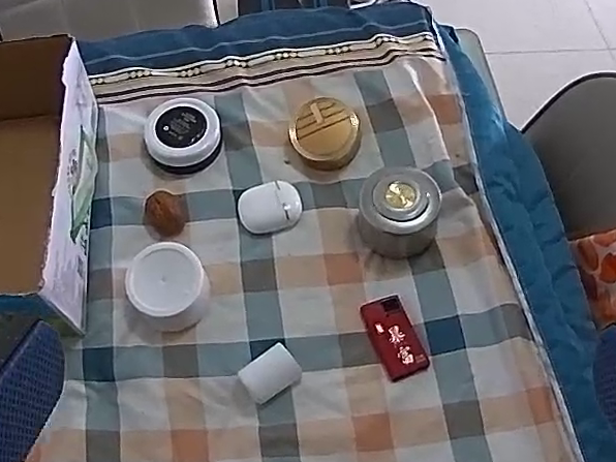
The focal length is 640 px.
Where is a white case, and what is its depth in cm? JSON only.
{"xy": [271, 207], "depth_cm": 55.0}
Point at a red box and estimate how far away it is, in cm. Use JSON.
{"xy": [394, 336], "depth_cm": 49.1}
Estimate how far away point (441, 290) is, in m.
0.515
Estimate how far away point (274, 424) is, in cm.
45.3
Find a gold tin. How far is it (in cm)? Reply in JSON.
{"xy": [326, 133], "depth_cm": 58.0}
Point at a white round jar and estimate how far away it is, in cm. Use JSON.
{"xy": [167, 284], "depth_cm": 49.2}
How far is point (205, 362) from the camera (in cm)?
48.1
